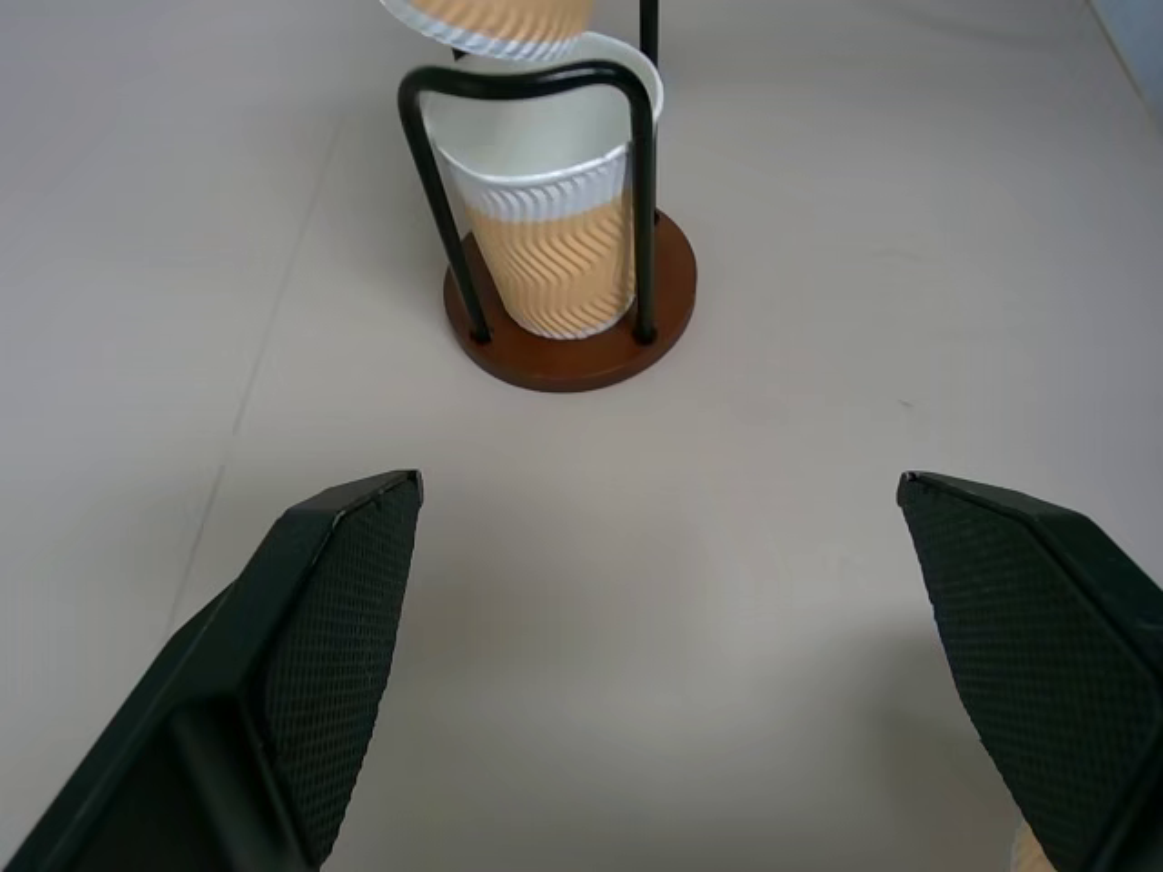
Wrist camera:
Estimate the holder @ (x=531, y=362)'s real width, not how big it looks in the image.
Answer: 7.1 cm
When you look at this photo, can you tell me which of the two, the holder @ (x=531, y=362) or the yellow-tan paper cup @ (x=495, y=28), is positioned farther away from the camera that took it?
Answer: The holder
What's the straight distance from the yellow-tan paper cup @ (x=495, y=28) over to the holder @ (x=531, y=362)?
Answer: 12.6 cm
